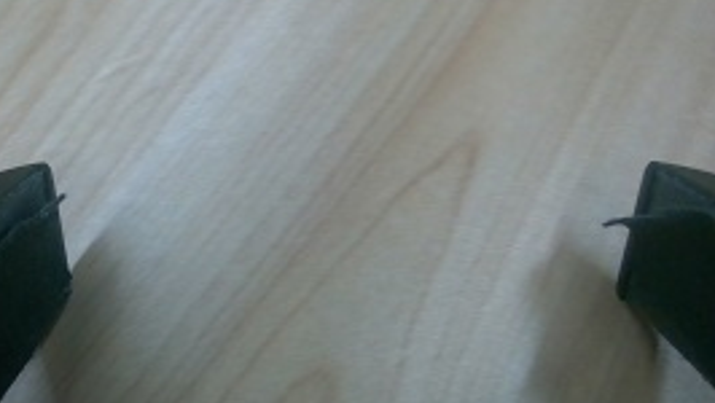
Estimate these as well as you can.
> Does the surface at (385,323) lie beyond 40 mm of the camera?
Yes
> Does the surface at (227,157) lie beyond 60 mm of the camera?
Yes
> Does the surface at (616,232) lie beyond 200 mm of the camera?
No
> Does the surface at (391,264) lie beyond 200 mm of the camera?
No
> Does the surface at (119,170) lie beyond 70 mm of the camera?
Yes
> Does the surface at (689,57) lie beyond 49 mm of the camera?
Yes
